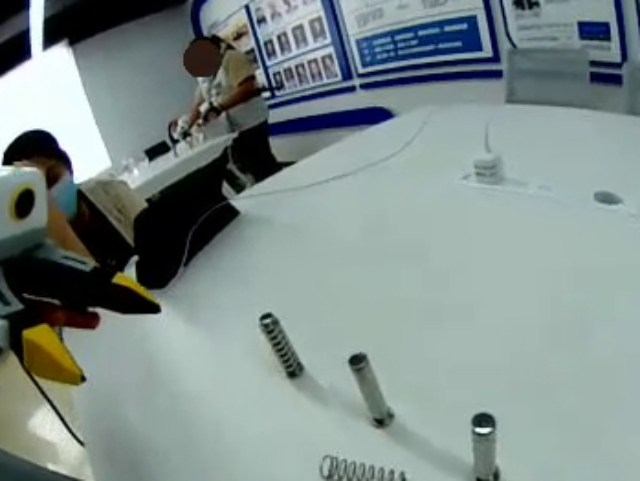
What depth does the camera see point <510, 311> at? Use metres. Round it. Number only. 0.3
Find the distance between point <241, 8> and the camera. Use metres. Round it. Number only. 3.4
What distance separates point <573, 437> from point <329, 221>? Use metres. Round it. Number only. 0.4
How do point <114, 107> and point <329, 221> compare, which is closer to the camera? point <329, 221>
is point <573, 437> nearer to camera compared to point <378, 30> Yes.
